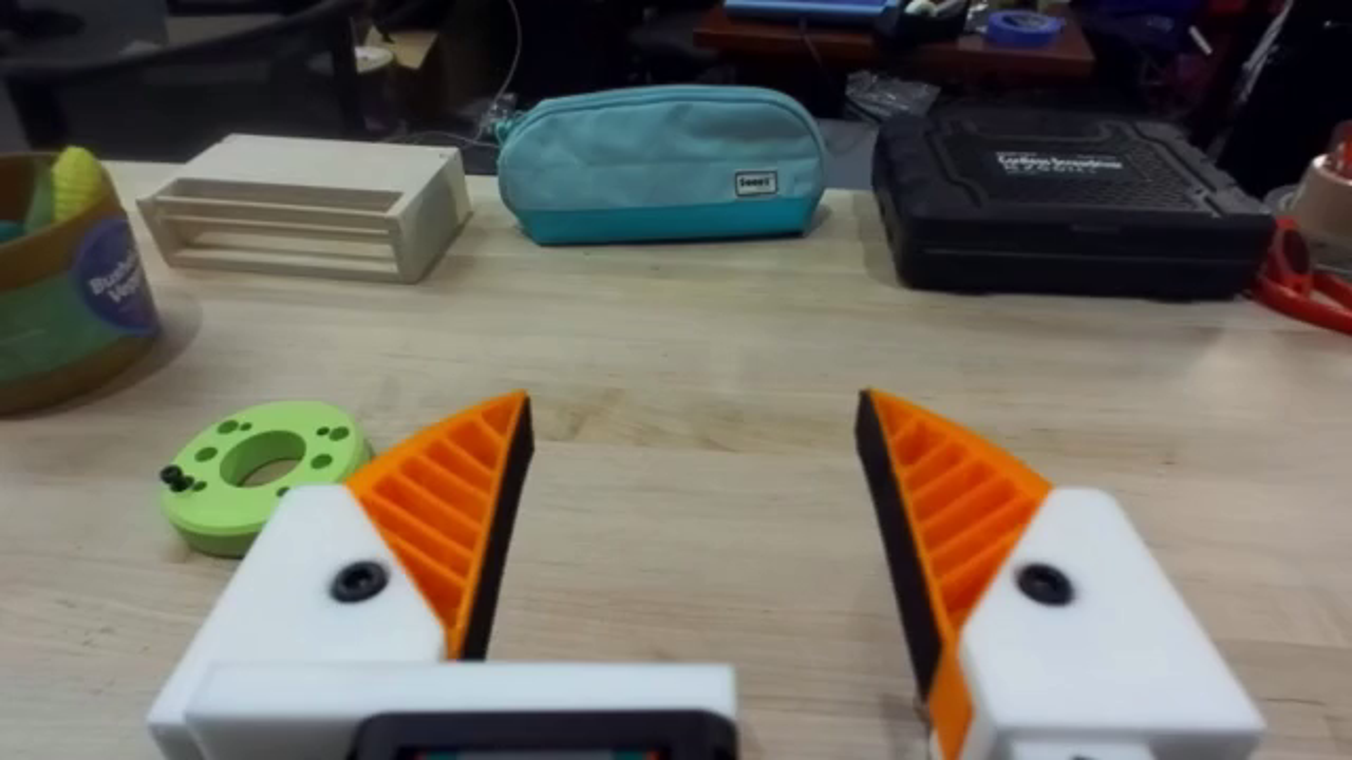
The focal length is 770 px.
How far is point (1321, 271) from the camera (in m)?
0.509
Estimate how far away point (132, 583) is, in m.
0.336
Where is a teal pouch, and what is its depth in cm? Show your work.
Location: (664, 161)
Edge pixels: (497, 170), (826, 156)
Apparent size = √((826 − 497)² + (170 − 156)²) = 329 px
Actual size ≈ 23.8 cm
Distance from the camera = focal length × actual size / apparent size = 770 × 23.8 / 329 = 55.7 cm
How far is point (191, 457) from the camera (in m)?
0.368
